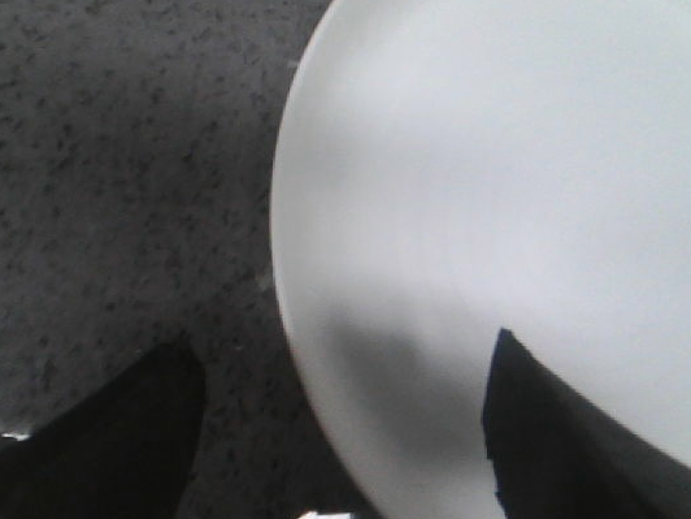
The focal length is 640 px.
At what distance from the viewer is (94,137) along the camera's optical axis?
16.0 centimetres

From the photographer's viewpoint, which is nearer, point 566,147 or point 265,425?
point 265,425

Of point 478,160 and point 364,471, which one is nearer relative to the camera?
point 364,471

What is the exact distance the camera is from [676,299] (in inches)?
7.36

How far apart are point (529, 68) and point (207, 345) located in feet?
0.39

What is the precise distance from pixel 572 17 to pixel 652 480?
0.501 feet

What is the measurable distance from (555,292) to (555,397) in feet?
0.29

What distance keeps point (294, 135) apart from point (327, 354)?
53mm

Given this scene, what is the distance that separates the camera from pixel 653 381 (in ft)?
0.60

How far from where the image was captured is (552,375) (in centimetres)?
10.2

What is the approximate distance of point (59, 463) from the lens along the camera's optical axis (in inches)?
2.95

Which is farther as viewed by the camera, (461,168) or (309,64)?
(461,168)

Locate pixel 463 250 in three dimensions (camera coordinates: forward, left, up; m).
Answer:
(0.175, -0.032, 0.003)

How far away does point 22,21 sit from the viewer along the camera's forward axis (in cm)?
16.0

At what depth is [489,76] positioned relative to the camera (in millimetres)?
182

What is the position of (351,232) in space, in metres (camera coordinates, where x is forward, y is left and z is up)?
(0.167, -0.002, 0.007)

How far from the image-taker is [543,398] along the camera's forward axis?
0.10 meters

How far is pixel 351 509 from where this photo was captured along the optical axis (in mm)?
161

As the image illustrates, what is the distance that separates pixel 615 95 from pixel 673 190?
3.4 cm

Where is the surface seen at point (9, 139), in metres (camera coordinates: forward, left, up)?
(0.156, 0.081, 0.029)

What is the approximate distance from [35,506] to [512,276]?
0.14 metres
